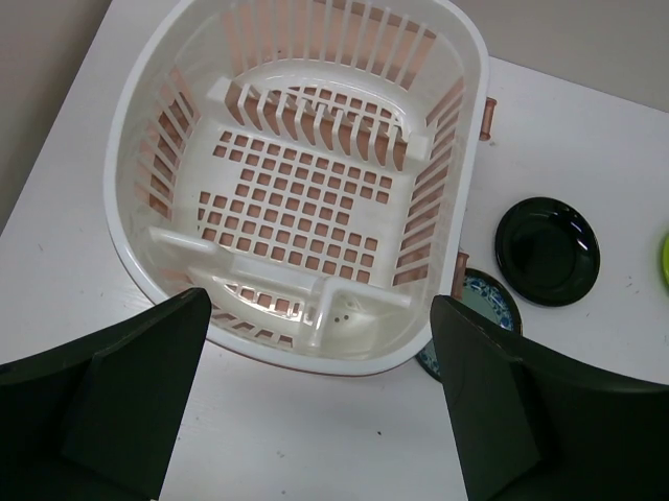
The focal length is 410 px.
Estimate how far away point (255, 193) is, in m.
0.521
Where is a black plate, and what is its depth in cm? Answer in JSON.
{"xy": [547, 249], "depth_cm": 55.8}
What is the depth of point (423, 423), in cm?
49.6
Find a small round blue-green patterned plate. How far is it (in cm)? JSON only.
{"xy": [486, 296], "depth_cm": 53.4}
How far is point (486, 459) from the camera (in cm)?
9.6
